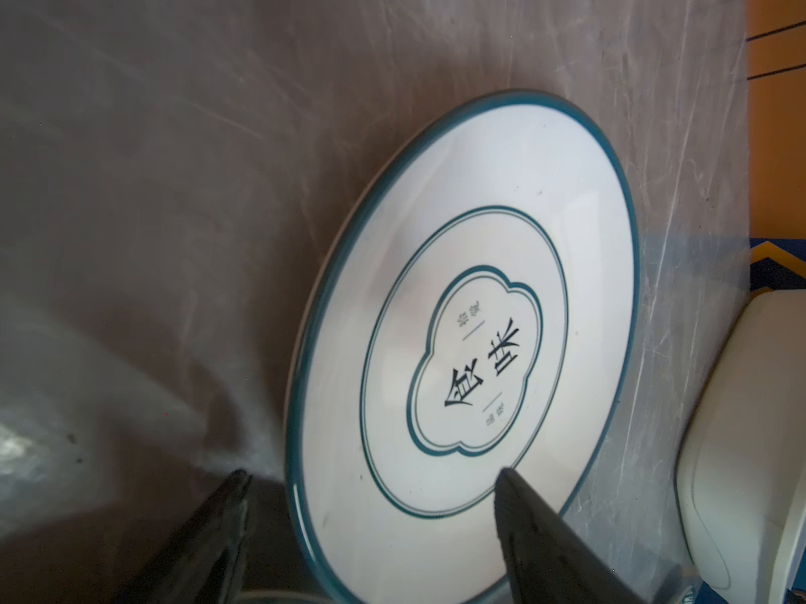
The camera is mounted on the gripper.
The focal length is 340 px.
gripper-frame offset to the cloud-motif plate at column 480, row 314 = 4.8 centimetres to the right, 1.4 centimetres up, 6.9 centimetres forward.
